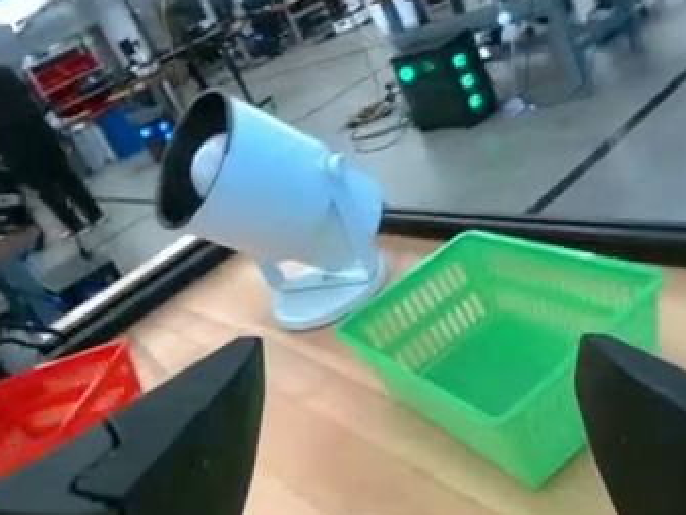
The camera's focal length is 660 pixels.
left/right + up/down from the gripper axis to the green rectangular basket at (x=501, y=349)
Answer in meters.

Right 0.071 meters / down 0.139 meters.

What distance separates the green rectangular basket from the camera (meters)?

Around 0.398 meters.

